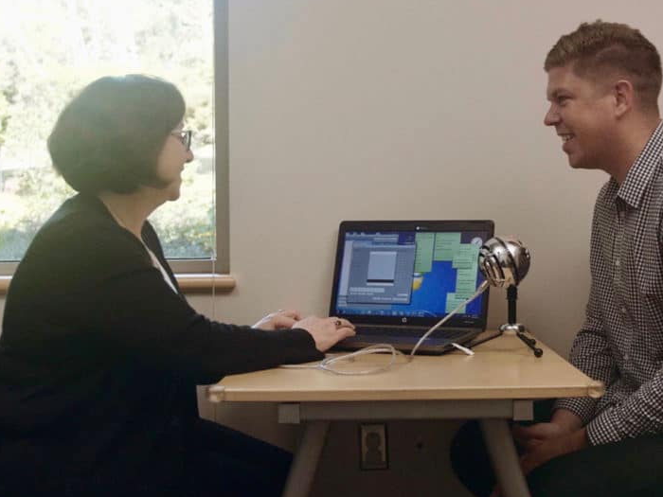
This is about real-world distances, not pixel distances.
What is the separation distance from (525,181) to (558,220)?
0.47 ft

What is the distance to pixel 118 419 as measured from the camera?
60.8 inches

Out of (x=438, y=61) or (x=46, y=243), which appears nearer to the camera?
(x=46, y=243)

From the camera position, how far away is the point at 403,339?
1939 mm

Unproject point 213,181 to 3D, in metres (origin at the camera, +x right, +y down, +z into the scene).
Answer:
(-0.34, -0.20, 2.43)

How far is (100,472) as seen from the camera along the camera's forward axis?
1.51 meters

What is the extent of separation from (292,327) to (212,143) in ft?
2.35

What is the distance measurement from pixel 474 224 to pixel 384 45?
0.58m

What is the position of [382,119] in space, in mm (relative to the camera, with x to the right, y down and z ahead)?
(144, -363, 2297)

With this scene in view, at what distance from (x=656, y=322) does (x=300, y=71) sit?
1.18m

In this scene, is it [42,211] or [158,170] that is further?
[42,211]

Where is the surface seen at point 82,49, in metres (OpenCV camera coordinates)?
(-0.74, -0.59, 2.48)

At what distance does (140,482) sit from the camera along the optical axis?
5.01ft

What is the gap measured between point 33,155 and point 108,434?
1.26 m

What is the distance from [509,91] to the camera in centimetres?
227

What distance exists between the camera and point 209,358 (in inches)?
61.7

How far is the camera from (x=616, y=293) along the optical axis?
1854 mm

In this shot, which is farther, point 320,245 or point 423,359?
point 320,245

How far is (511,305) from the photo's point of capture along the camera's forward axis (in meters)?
1.95

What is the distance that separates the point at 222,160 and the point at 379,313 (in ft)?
2.20

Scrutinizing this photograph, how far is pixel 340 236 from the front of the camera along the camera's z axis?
2.25 meters
